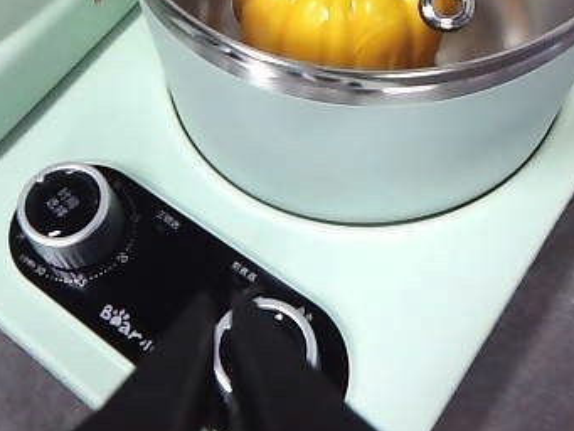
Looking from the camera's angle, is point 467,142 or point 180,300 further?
point 180,300

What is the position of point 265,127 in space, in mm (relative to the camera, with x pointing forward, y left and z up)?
(227, 6, 27)

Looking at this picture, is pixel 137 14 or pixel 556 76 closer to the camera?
pixel 556 76

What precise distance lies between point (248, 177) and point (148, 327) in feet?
0.20

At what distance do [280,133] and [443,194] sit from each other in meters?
0.07

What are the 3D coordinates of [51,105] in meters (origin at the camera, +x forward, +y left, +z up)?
(0.298, 0.095, 0.044)

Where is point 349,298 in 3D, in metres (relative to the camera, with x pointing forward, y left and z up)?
(0.262, -0.021, -0.028)

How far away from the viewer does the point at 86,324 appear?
0.26m

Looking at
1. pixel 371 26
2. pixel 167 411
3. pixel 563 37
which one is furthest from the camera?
pixel 371 26

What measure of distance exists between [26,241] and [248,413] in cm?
19.1

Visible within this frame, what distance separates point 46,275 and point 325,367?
0.10m

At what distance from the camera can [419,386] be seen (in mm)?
250

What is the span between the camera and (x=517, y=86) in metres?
0.21

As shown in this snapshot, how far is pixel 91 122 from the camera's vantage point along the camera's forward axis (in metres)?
0.29

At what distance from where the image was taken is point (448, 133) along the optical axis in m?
0.22

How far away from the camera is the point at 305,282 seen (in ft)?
0.87

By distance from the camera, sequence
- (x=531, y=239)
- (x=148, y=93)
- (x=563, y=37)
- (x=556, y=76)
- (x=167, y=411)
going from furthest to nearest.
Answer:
1. (x=148, y=93)
2. (x=531, y=239)
3. (x=556, y=76)
4. (x=563, y=37)
5. (x=167, y=411)

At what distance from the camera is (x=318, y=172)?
243 millimetres

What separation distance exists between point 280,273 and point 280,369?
0.17m

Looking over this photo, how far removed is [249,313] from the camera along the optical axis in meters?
0.11

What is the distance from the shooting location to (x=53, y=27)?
28.1 centimetres

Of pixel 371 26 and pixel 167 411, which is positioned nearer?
pixel 167 411

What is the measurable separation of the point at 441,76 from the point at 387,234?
0.09 meters
